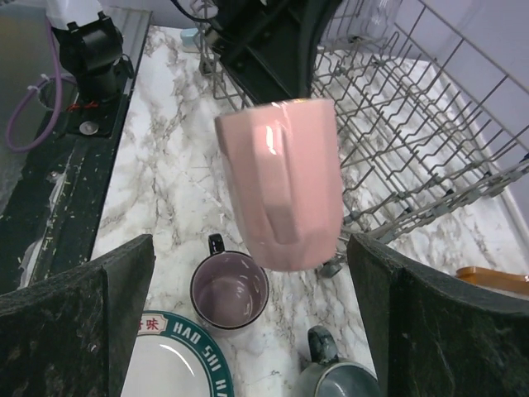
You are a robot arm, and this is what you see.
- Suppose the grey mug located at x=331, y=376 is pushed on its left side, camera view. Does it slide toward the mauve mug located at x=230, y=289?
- no
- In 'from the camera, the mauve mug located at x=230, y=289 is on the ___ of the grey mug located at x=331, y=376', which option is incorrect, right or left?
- right
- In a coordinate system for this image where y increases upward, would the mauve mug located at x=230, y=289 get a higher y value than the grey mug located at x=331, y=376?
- yes
